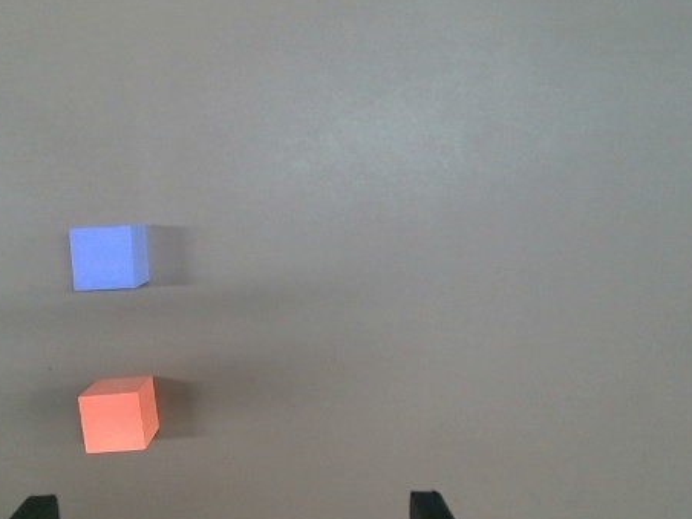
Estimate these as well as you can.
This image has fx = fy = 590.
The sideways correction needed to align the end effector with the small light sky-blue matte cube is 14 centimetres left.
Looking through the camera, the small light sky-blue matte cube is about 56 centimetres away.
The up/down offset of the small light sky-blue matte cube from the tool axis, in the tool frame, is 4 centimetres up.
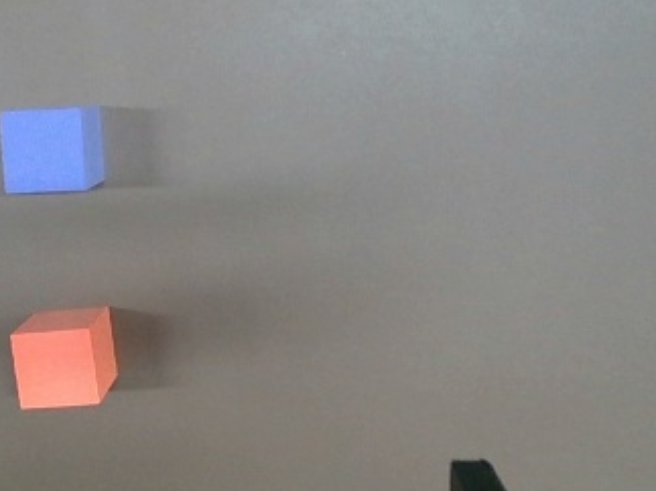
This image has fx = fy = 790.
The sideways correction needed to align the end effector with the small light sky-blue matte cube is 14 centimetres left.
Looking through the camera, the small light sky-blue matte cube is about 56 centimetres away.
The up/down offset of the small light sky-blue matte cube from the tool axis, in the tool frame, is 4 centimetres up.
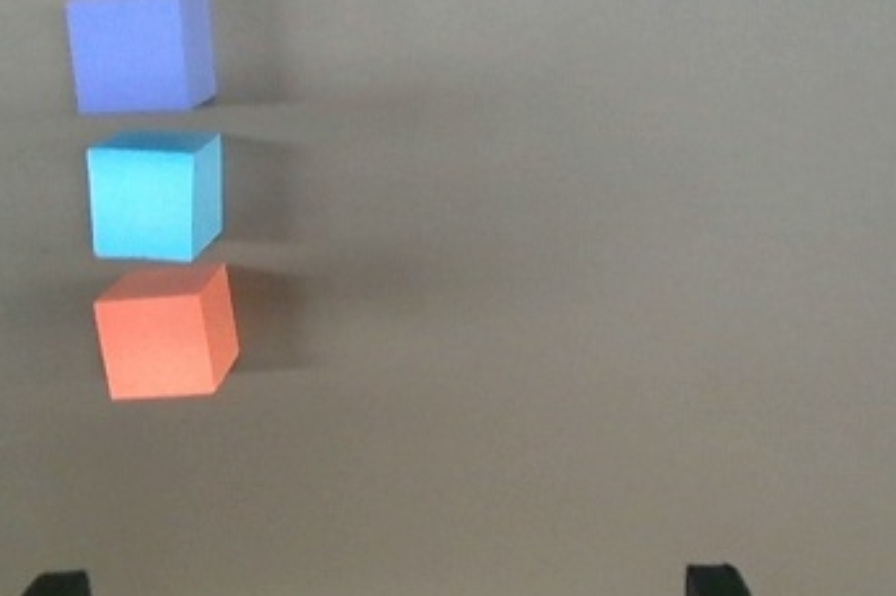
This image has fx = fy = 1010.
The sideways correction needed to align the end effector with the small light sky-blue matte cube seen at (154, 182) is 15 centimetres left.
Looking through the camera, the blue block seen at (143, 47) is about 52 centimetres away.
The up/down offset of the blue block seen at (143, 47) from the tool axis, in the tool frame, is 11 centimetres up.
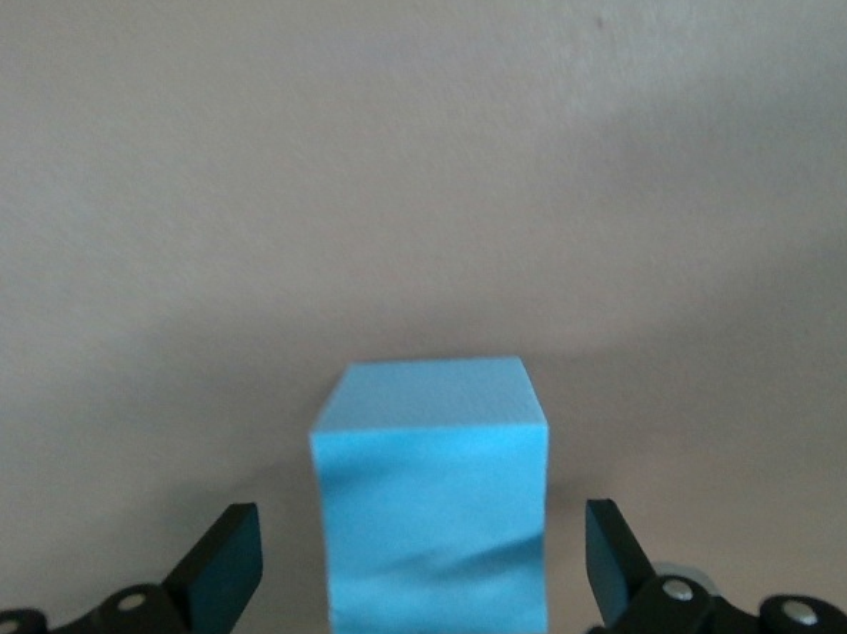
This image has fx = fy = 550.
Looking through the camera, the small light sky-blue matte cube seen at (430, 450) is about 13 centimetres away.
The up/down offset of the small light sky-blue matte cube from the tool axis, in the tool frame, is 3 centimetres up.
